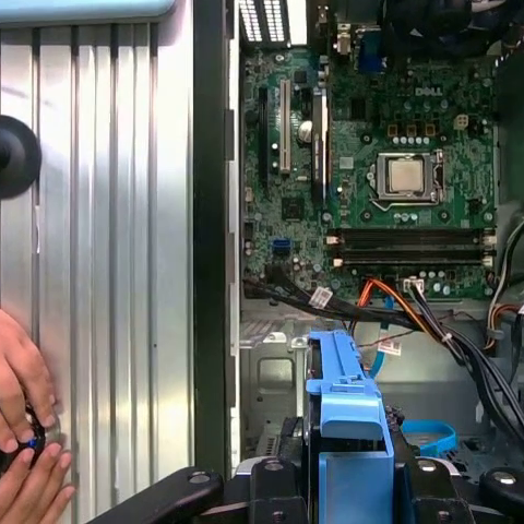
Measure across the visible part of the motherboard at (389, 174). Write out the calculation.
True size ≈ 24.1 cm
Endpoints: (245, 174), (493, 174)
Size in pixels = 493 - 245 = 248 px
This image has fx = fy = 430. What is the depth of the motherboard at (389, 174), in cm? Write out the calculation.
Distance from the camera = focal length × true size / size in pixels = 430 × 24.1 / 248 = 41.8 cm
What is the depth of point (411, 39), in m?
0.350
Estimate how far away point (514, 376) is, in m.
0.353
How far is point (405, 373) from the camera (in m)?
0.435
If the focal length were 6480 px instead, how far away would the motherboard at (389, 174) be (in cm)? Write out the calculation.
Distance from the camera = focal length × true size / size in pixels = 6480 × 24.1 / 248 = 629.7 cm
